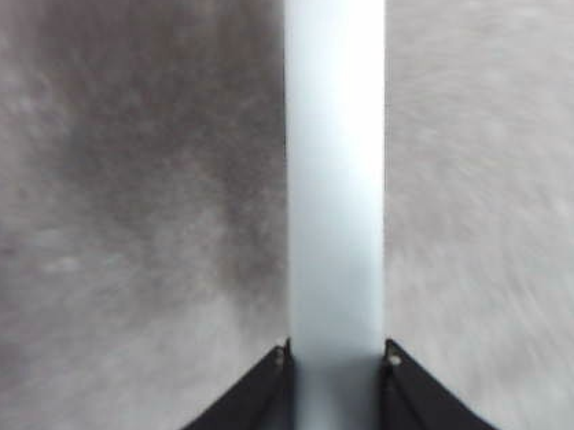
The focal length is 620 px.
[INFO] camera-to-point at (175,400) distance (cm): 21.3
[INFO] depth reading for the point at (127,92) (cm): 22.7
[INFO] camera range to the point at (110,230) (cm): 21.9
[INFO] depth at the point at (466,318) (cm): 23.3
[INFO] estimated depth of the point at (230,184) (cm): 22.7
